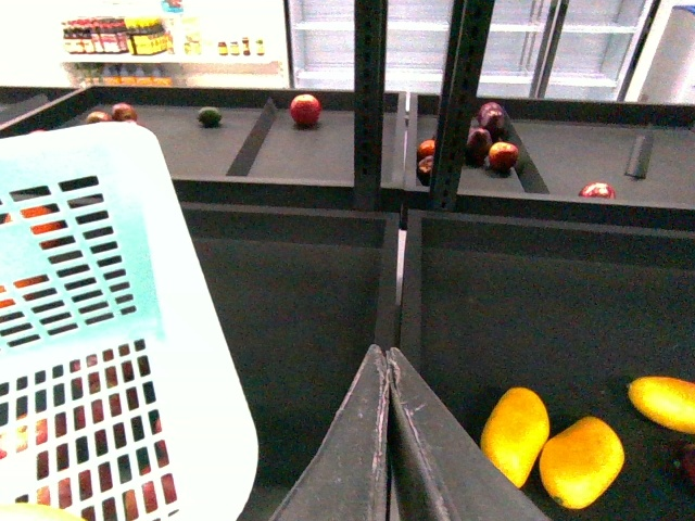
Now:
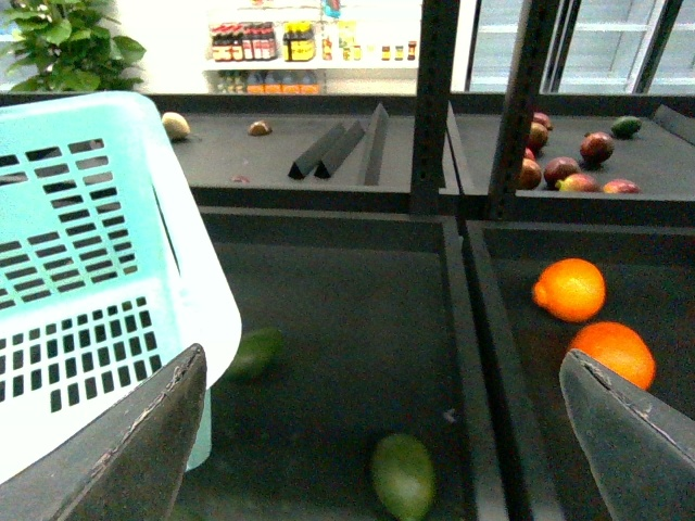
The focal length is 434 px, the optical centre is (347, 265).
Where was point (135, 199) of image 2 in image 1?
[133, 238]
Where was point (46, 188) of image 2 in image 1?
[33, 229]
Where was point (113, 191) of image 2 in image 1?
[109, 230]
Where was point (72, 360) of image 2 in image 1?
[62, 415]
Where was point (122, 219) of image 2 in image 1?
[119, 259]
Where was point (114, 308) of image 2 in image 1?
[110, 353]
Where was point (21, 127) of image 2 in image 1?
[4, 166]
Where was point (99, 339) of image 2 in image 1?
[93, 389]
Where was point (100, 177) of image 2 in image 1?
[95, 216]
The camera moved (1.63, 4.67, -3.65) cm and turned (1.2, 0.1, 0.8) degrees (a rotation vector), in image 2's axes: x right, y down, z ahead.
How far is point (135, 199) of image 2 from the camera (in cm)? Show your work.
Same point in image 1: (133, 238)
Lens distortion: small
Without the rotation = (133, 238) rotated by (-1.2, -0.1, -0.8) degrees = (132, 250)
Parallax in y = 250 - 199 = 51 px
Pixels from centre = 250 - 265 = -15 px
Depth = (focal length * move down - pixels from centre * move ahead) / parallax = (434 * 4.67 - (-15) * (-3.65)) / 51 = (2026.78 - 54.75) / 51 = 1972.03 / 51 = 38.7 cm
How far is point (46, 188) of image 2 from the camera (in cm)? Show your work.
Same point in image 1: (33, 229)
Lens distortion: small
Without the rotation = (33, 229) rotated by (-1.2, -0.1, -0.8) degrees = (32, 242)
Parallax in y = 242 - 188 = 54 px
Pixels from centre = 242 - 265 = -23 px
Depth = (focal length * move down - pixels from centre * move ahead) / parallax = (434 * 4.67 - (-23) * (-3.65)) / 54 = (2026.78 - 83.95) / 54 = 1942.83 / 54 = 36.0 cm
